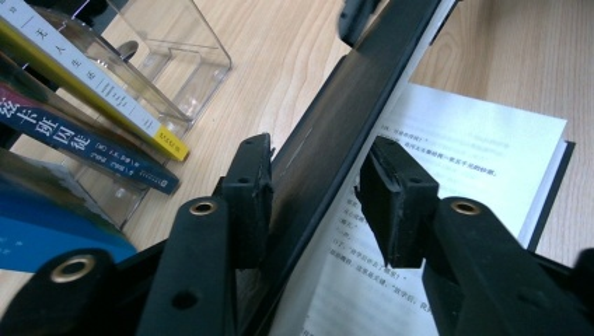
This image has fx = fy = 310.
**What is the distance between the camera and point (x=233, y=177) (cm)?**
I'd say 8.1 cm.

**For this image, determine the depth of the printed pages at (x=433, y=140). I need it in cm.**
Somewhere near 21.1 cm.

**farther from camera: point (x=180, y=93) or the raised black cover at (x=336, y=140)?**
Point (x=180, y=93) sits farther back.

**Report the depth value at point (x=565, y=102). I need it in cm.**
19.9 cm, roughly.

**distance from camera to point (x=268, y=66) (cm)?**
It's 30.5 cm away.

**Guess how far point (x=34, y=39) is from the lens. I need it in cm.**
About 16.3 cm from the camera.

**What distance separates point (x=285, y=25) from the camera (cm)?**
About 32.8 cm.

**What's the distance to point (x=499, y=233) from the camera position (cm)?**
Maybe 6.4 cm.

